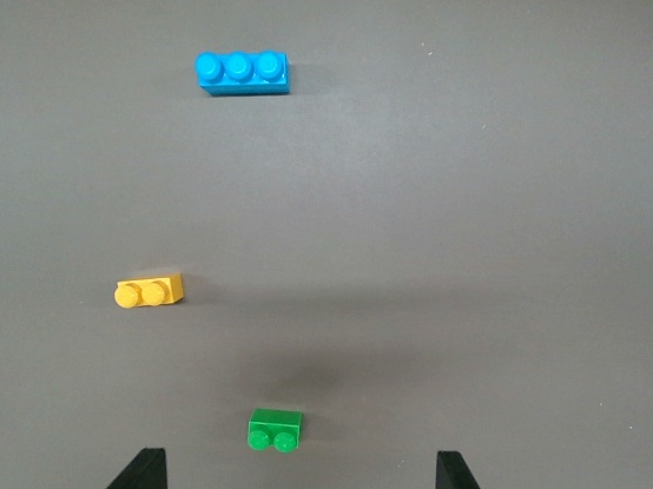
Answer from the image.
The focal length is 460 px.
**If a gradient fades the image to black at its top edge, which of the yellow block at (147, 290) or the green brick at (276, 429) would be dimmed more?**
the yellow block

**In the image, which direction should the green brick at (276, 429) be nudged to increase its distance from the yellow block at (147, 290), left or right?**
right

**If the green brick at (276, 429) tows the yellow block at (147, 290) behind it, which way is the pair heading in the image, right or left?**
right

